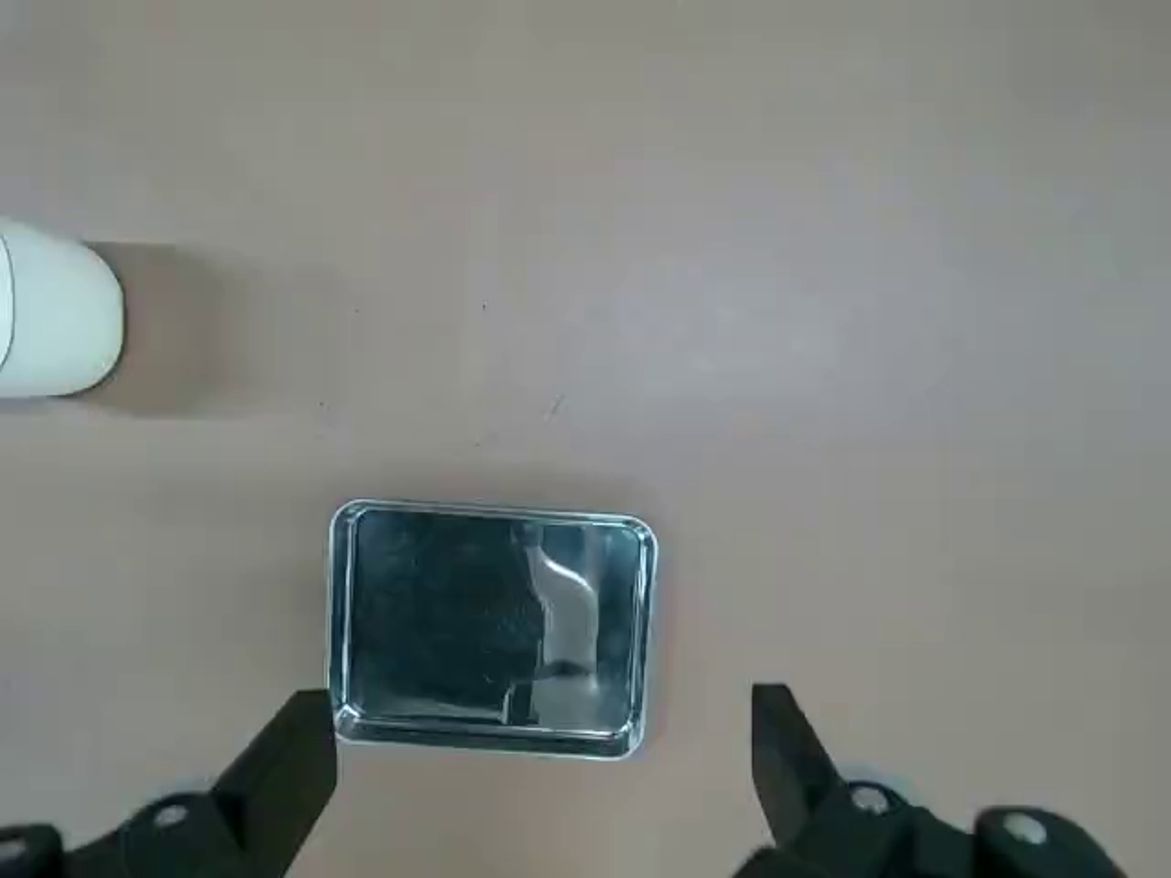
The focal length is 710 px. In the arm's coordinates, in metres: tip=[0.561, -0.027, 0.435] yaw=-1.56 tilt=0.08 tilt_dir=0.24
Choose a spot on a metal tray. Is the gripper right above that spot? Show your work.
Metal tray: pixel (489, 626)
Where the gripper would land: (588, 487)
Gap right in the picture ≈ -0.082 m
Gap up in the picture ≈ -0.114 m
Picture right, in the arm's axes = (cos(yaw), sin(yaw)) = (cos(-1.56), sin(-1.56)) = (0.011, -1.000)
Picture up, in the arm's axes = (-sin(yaw), cos(yaw)) = (1.000, 0.011)
Move = gap right · picture right + gap up · picture up = -0.082 · (0.011, -1.000) + (-0.114) · (1.000, 0.011) = (-0.115, 0.081) m
Target = tip + move = (0.561, -0.027) + (-0.115, 0.081) = (0.446, 0.054) m
Length of the move = √((-0.115)² + 0.081²) = 0.141 m
Lined up (within 0.02 m)? 0.141 ≥ 0.02, so no
